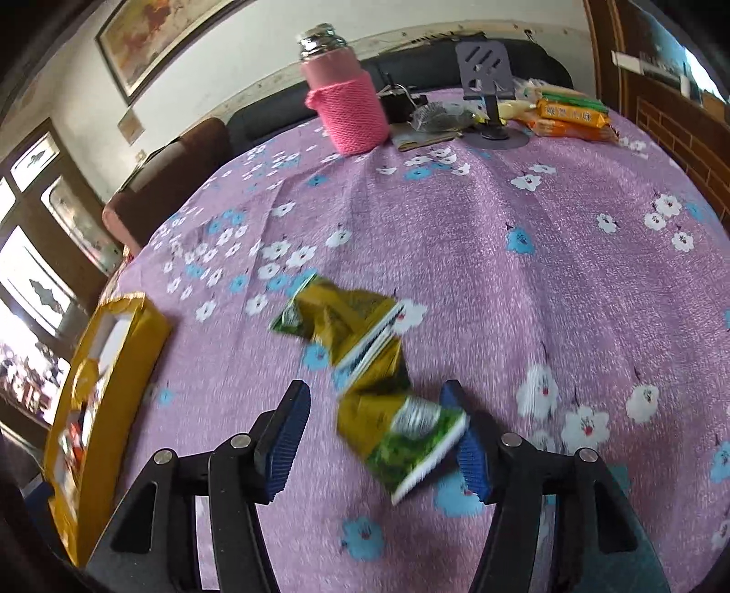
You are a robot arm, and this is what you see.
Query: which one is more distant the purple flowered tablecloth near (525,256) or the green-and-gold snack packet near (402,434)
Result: the purple flowered tablecloth
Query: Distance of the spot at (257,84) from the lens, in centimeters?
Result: About 117.6 centimeters from the camera.
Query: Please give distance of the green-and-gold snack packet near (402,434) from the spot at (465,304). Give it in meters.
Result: Estimated: 0.082 meters.
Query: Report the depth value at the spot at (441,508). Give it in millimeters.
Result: Estimated at 96 millimeters.
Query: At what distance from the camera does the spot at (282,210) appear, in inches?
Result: It's roughly 10.8 inches from the lens.
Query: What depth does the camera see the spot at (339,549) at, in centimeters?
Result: It's 9.5 centimeters away.
